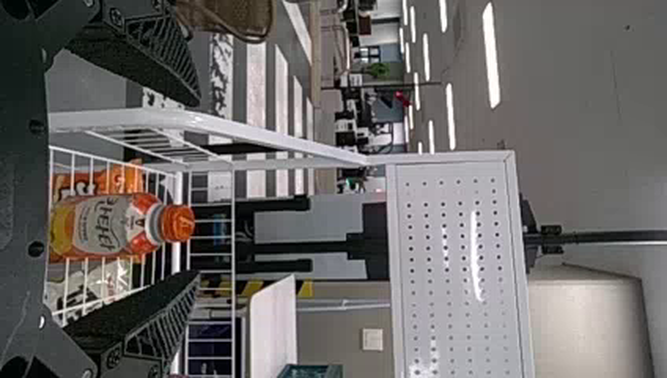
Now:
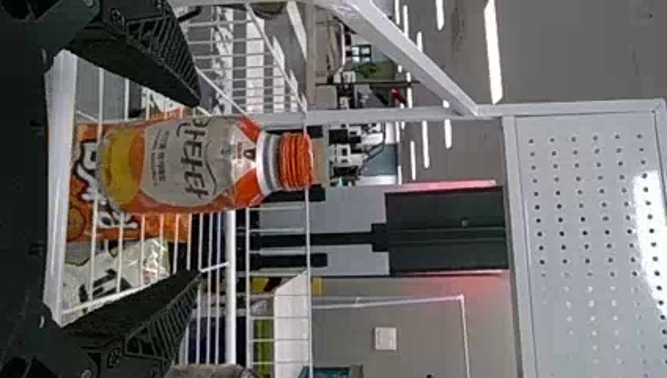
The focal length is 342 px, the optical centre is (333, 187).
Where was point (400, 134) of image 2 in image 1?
[409, 135]
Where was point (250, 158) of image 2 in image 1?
[140, 225]
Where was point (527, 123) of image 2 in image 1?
[406, 170]
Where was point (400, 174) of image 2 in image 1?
hidden
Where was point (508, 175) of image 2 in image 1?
[389, 211]
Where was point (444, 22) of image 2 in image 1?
[447, 24]
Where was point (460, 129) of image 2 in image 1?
[461, 132]
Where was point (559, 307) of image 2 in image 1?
[424, 318]
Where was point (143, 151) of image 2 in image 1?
[74, 221]
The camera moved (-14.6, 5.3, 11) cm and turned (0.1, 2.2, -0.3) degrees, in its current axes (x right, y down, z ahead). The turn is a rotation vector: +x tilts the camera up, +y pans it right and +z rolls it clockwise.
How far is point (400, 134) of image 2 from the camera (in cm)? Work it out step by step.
Match in image 1: (409, 135)
Lens distortion: small
Corrected for the turn = (409, 135) rotated by (-0.1, -2.2, 0.3) degrees = (396, 136)
Shift in x = 396 - 400 = -4 px, too small to triangulate
Depth by eye ≈ 901.1 cm
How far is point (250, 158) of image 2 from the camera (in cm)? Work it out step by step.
Match in image 1: (140, 225)
Lens distortion: small
Corrected for the turn = (140, 225) rotated by (-0.1, -2.2, 0.3) degrees = (122, 225)
Shift in x = 122 - 250 = -128 px
Pixels from centre = 122 - 333 = -211 px
Depth = (focal length * move right - pixels from centre * move ahead) / shift = (342 * (-14.6) - (-211) * 11) / (-128) = (-4993.2 - (-2321)) / (-128) = -2672.2 / (-128) = 20.9 cm
